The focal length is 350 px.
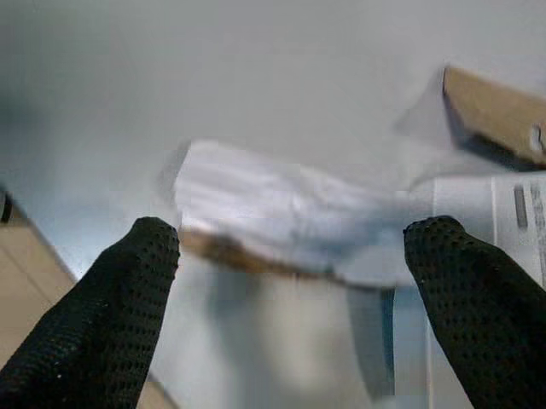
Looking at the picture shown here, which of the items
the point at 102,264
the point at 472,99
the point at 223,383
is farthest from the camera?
the point at 472,99

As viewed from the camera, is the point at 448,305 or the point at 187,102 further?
the point at 187,102

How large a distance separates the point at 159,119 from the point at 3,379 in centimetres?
11.1

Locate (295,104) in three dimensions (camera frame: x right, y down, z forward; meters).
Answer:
(0.009, -0.041, 0.148)

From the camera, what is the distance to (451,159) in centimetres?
15.0

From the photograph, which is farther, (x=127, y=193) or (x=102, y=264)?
(x=127, y=193)

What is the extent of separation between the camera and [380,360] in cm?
12.8

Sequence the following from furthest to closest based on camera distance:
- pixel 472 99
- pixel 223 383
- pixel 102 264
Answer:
1. pixel 472 99
2. pixel 223 383
3. pixel 102 264

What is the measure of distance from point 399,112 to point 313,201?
0.06 metres

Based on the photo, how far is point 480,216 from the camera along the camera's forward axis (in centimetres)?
12.3

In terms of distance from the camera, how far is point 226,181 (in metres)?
0.14

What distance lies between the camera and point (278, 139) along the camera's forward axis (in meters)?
0.14

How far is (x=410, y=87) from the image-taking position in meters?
0.16

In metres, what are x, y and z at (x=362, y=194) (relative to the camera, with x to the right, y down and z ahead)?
(0.035, -0.002, 0.140)

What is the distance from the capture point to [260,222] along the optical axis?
136 mm

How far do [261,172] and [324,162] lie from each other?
2.7 centimetres

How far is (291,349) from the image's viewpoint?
0.13 meters

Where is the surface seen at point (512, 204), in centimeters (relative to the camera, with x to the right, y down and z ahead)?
(8.4, 0.2, 12.3)

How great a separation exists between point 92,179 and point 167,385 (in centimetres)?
8.2

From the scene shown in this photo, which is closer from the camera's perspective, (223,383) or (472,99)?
(223,383)

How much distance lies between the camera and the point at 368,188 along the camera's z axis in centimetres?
14.2

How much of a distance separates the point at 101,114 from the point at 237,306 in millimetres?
95

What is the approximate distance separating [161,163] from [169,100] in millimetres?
27
